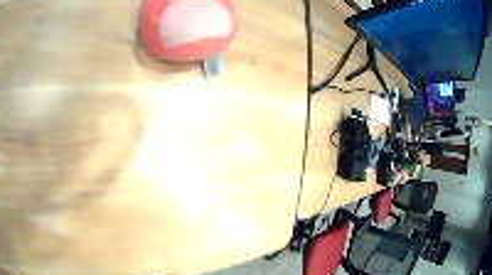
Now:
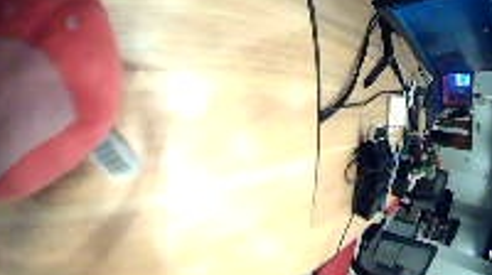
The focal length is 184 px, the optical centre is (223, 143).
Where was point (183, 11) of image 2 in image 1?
[244, 15]
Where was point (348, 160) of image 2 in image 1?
[332, 129]
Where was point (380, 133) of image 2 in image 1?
[357, 112]
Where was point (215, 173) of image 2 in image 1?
[252, 92]
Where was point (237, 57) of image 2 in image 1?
[266, 41]
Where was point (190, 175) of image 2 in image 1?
[241, 89]
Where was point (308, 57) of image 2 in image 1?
[302, 49]
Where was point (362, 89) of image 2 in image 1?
[345, 80]
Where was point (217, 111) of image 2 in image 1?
[256, 63]
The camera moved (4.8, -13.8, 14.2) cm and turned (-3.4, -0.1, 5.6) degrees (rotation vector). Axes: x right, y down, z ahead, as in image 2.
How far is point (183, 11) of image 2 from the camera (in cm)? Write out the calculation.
In image 1: (244, 15)
Lens distortion: too large to triangulate
Estimated depth ≈ 13.1 cm
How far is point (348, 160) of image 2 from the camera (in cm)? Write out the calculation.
In image 1: (332, 129)
Lens distortion: too large to triangulate
Estimated depth ≈ 34.6 cm
